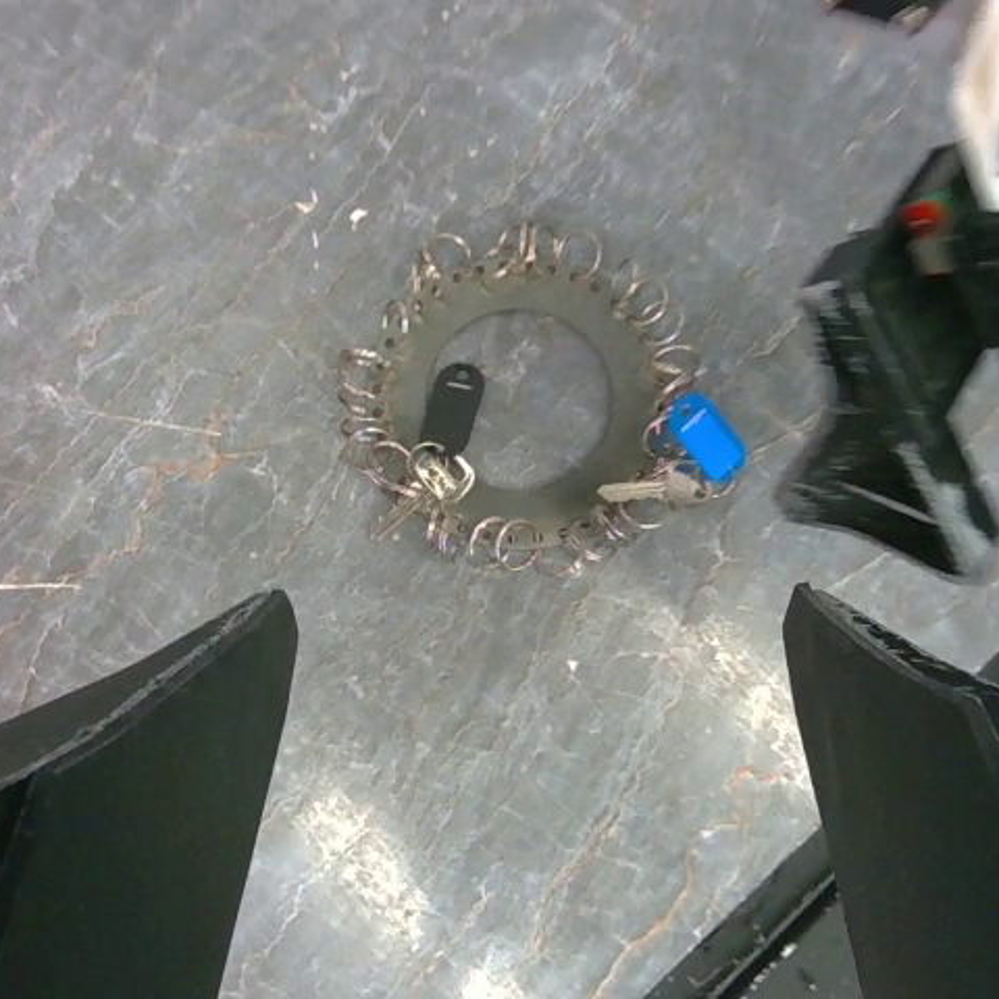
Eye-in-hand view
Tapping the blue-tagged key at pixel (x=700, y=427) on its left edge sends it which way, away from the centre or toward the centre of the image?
away from the centre

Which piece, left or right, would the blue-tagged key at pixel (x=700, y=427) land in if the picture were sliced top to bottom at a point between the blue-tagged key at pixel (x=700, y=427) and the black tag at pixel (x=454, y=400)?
right

